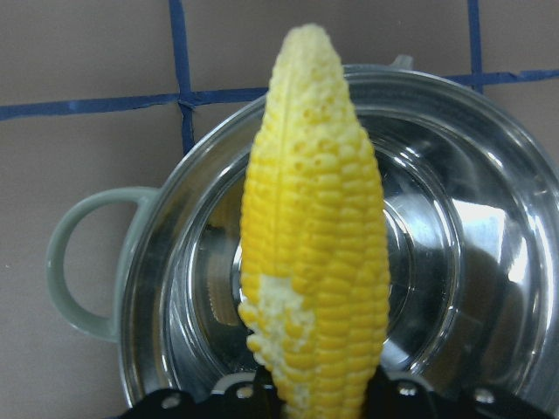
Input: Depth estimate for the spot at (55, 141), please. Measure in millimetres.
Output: 287 mm
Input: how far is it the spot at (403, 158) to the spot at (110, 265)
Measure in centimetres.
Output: 22 cm
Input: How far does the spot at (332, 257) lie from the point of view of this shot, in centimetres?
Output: 11 cm
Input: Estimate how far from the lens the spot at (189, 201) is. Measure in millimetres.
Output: 183 mm
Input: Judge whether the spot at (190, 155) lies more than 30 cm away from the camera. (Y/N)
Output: N
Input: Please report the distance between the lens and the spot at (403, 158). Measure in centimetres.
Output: 26 cm
